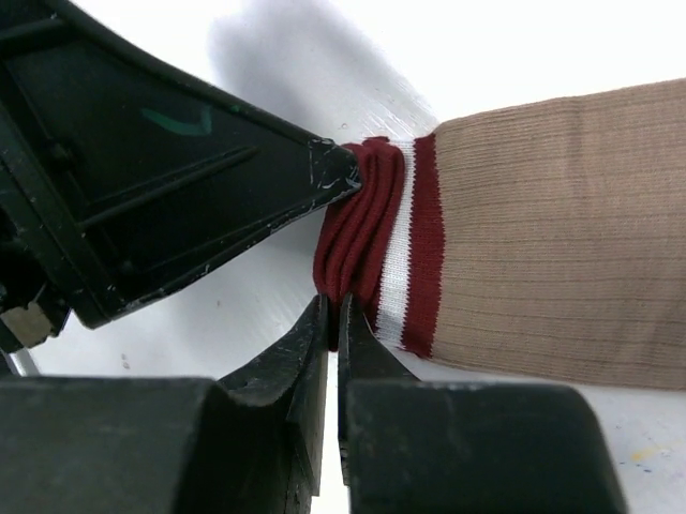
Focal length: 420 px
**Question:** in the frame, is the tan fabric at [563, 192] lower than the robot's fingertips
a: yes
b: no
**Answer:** b

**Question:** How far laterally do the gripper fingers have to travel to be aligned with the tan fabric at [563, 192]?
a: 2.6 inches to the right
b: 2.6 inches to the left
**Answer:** a

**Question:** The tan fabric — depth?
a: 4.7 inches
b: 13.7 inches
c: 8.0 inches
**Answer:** a

